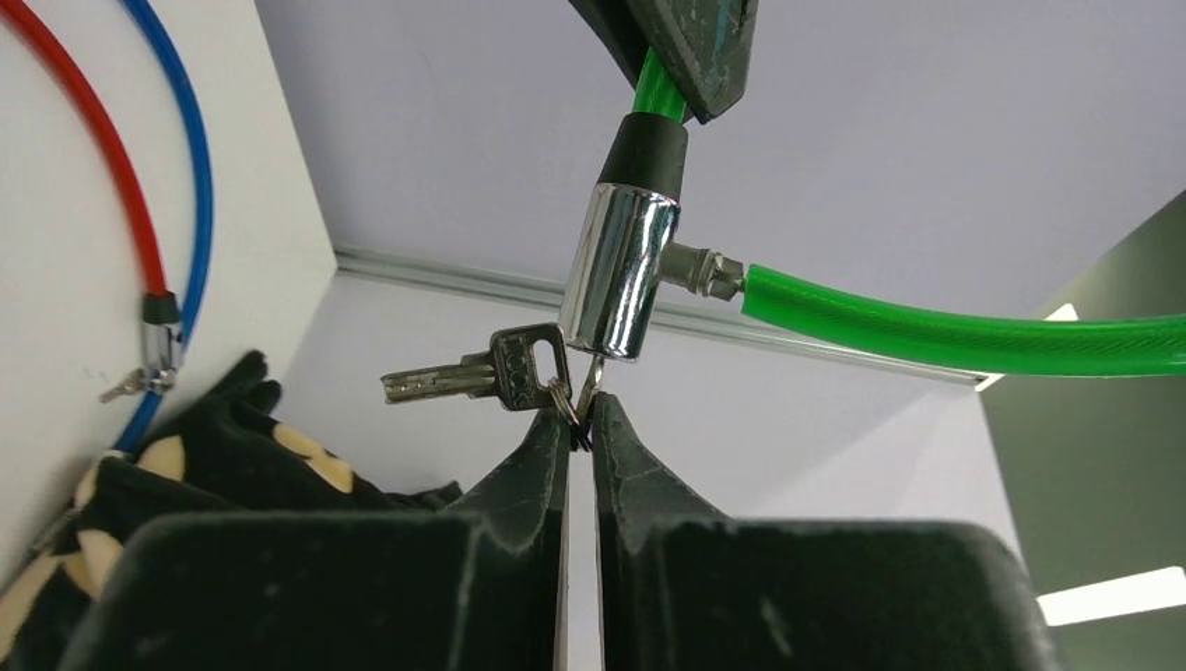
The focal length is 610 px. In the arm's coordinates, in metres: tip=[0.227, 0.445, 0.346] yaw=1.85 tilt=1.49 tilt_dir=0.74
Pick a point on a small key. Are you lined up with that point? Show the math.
Small key: at (491, 373)
Where the gripper would land if it went straight down: left of the picture
Error right in the picture ≈ 0.011 m
Error up in the picture ≈ 0.012 m
Picture right, in the arm's axes = (cos(yaw), sin(yaw)) = (cos(1.85), sin(1.85)) = (-0.276, 0.961)
Picture up, in the arm's axes = (-sin(yaw), cos(yaw)) = (-0.961, -0.276)
Move = error right × picture right + error up × picture up = 0.011 × (-0.276, 0.961) + 0.012 × (-0.961, -0.276) = (-0.015, 0.007) m
New position = tip + move = (0.227, 0.445) + (-0.015, 0.007) = (0.212, 0.452) m
Distance to move = √((-0.015)² + 0.007²) = 0.017 m
Lined up (within 0.02 m)? 0.017 < 0.02, so yes
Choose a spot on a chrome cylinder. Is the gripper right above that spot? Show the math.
Chrome cylinder: at (631, 217)
Where the gripper would land if it went straight down: left of the picture
Error right in the picture ≈ 0.046 m
Error up in the picture ≈ -0.006 m
Picture right, in the arm's axes = (cos(yaw), sin(yaw)) = (cos(1.85), sin(1.85)) = (-0.276, 0.961)
Picture up, in the arm's axes = (-sin(yaw), cos(yaw)) = (-0.961, -0.276)
Move = error right × picture right + error up × picture up = 0.046 × (-0.276, 0.961) + (-0.006) × (-0.961, -0.276) = (-0.007, 0.046) m
New position = tip + move = (0.227, 0.445) + (-0.007, 0.046) = (0.220, 0.491) m
Distance to move = √((-0.007)² + 0.046²) = 0.047 m
Lined up (within 0.02 m)? 0.047 ≥ 0.02, so no
